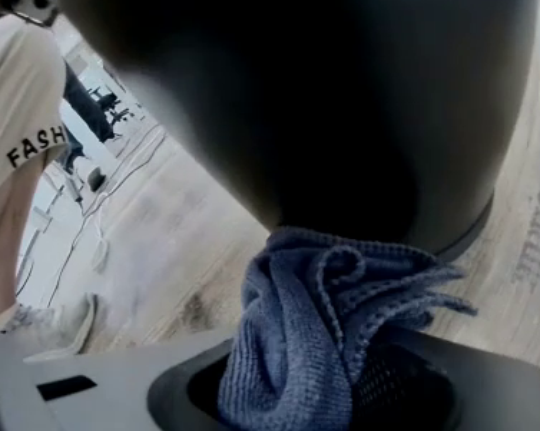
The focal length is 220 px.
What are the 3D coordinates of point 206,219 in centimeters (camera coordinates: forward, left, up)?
(29.2, 8.5, -0.6)

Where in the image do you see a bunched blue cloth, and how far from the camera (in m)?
(302,322), 0.068 m

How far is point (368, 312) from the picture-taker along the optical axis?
69 mm

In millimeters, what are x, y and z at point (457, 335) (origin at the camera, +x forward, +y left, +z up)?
(94, -113, -77)

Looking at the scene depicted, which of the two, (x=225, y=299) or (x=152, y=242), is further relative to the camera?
(x=152, y=242)

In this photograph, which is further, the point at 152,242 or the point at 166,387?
the point at 152,242

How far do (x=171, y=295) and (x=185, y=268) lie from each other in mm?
37

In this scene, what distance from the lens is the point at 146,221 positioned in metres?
0.398

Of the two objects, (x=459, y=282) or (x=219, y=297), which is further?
(x=219, y=297)

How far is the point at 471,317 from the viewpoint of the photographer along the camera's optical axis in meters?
0.093

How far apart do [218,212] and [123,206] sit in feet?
1.275

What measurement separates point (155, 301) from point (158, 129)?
78.1 cm

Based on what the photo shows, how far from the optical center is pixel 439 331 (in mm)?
102

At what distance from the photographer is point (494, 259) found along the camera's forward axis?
0.325ft

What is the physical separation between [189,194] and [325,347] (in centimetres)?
34.0

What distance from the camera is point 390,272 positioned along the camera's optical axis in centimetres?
8.5

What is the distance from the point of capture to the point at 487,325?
0.085 m

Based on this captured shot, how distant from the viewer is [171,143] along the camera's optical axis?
1.912 ft
